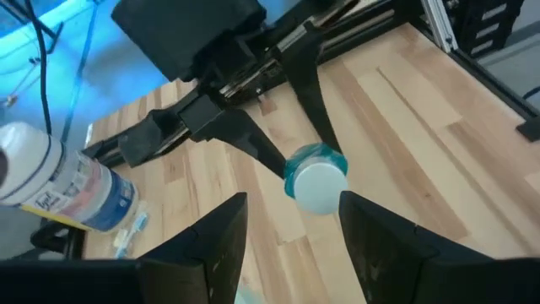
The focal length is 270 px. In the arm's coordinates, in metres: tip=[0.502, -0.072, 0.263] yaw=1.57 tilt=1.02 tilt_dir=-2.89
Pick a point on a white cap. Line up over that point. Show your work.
White cap: at (321, 182)
Spot straight below the gripper: (299, 205)
Error right in the image ≈ 0.011 m
Error up in the image ≈ 0.007 m
Image right, in the arm's axes = (cos(yaw), sin(yaw)) = (cos(1.57), sin(1.57)) = (0.001, 1.000)
Image up, in the arm's axes = (-sin(yaw), cos(yaw)) = (-1.000, 0.001)
Move = error right × image right + error up × image up = 0.011 × (0.001, 1.000) + 0.007 × (-1.000, 0.001) = (-0.007, 0.011) m
Goal = tip + move = (0.502, -0.072) + (-0.007, 0.011) = (0.495, -0.061) m
Length of the move = √((-0.007)² + 0.011²) = 0.013 m
Lined up before moving (within 0.02 m)? 0.013 < 0.02, so yes
